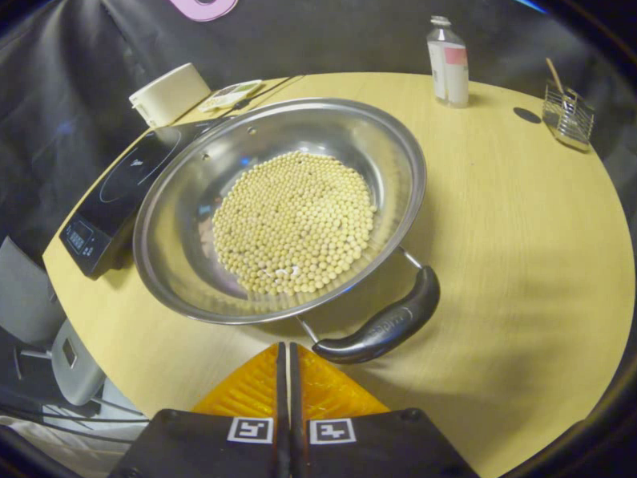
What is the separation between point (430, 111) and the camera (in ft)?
1.108

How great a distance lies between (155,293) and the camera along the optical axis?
158 mm

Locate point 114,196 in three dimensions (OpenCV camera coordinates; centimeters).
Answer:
(-31.4, -7.9, 30.1)

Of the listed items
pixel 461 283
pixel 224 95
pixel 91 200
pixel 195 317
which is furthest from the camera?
pixel 224 95

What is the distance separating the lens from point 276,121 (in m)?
0.272

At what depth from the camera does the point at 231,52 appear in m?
0.489

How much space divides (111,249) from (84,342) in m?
0.166

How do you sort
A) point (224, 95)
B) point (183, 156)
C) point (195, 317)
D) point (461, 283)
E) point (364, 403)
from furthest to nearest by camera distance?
point (224, 95), point (183, 156), point (461, 283), point (195, 317), point (364, 403)

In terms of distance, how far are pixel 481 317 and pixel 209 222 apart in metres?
0.287

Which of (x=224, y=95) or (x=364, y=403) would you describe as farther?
(x=224, y=95)

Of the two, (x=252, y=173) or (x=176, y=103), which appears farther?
(x=176, y=103)

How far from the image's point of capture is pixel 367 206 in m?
0.235

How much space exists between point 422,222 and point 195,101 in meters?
0.716

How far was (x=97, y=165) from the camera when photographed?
0.685 meters

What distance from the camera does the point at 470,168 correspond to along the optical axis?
0.844 ft

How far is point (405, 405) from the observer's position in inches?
5.66

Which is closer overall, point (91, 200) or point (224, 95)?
point (91, 200)

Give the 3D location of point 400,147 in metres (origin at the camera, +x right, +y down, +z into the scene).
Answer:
(0.074, -0.091, 0.207)

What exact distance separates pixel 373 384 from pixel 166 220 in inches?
10.26

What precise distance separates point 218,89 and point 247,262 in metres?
0.705

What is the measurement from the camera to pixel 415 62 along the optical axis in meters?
0.415

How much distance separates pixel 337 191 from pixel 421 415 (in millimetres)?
228

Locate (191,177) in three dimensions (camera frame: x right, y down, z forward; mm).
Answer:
(-146, -82, 263)
